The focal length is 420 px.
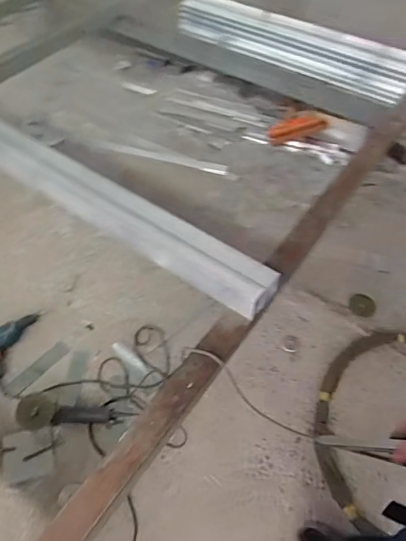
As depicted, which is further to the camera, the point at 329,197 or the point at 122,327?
the point at 122,327

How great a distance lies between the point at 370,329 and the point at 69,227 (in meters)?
1.410

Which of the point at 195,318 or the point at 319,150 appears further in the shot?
the point at 319,150

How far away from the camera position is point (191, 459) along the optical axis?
4.455 feet

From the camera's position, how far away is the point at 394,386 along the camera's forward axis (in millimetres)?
1513

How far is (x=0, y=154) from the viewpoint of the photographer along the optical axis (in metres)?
1.577

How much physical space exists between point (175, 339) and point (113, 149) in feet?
4.353

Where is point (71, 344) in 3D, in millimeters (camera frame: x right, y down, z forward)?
(-511, 289, 1653)

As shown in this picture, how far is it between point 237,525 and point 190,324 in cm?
69.3

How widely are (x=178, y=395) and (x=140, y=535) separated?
0.515 meters

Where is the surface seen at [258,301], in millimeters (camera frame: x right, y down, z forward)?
(153, 86, 1160)

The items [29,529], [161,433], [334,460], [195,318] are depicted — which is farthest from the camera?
[195,318]

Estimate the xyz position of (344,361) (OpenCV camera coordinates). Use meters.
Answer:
(0.529, 0.340, 1.583)

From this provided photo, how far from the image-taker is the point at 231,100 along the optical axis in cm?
275.5

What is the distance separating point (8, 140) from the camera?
1.575 metres

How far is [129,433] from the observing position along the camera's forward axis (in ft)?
3.286

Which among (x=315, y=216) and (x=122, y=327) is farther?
(x=122, y=327)

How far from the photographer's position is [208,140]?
248.7 cm

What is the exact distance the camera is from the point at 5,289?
179.7 cm

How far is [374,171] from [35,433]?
1905 mm

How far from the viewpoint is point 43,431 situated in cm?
139.1

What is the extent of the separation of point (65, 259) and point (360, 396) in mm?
1334

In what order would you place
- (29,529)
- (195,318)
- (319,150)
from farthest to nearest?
(319,150), (195,318), (29,529)
